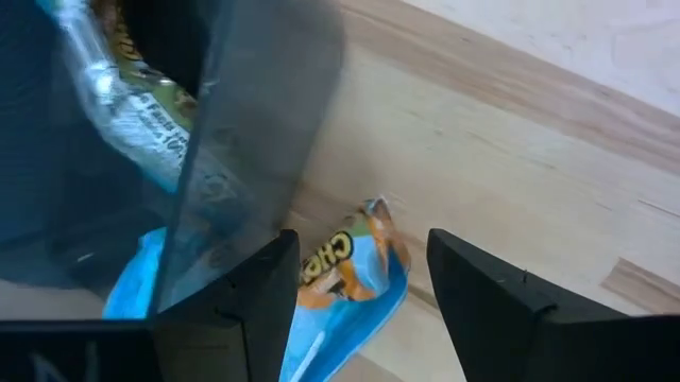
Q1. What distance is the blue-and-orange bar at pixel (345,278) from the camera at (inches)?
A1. 4.5

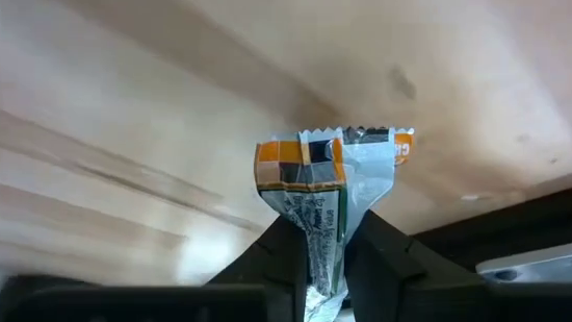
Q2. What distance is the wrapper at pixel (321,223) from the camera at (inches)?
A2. 3.2

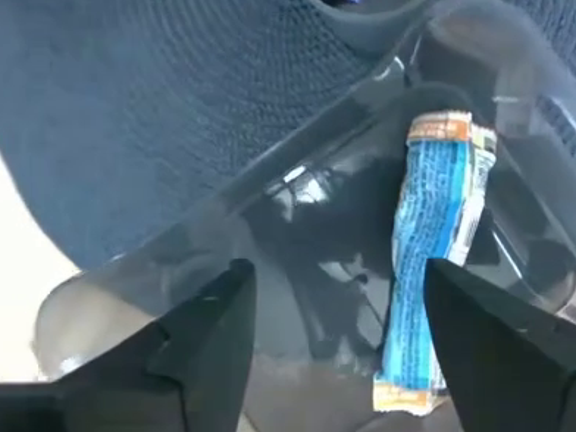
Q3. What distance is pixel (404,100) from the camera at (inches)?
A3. 8.2

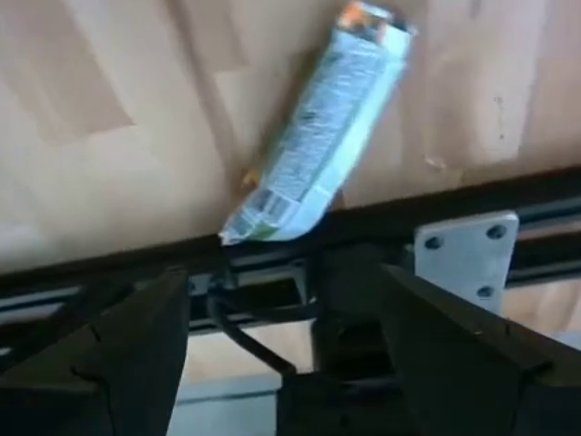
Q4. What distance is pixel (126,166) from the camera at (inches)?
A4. 8.5

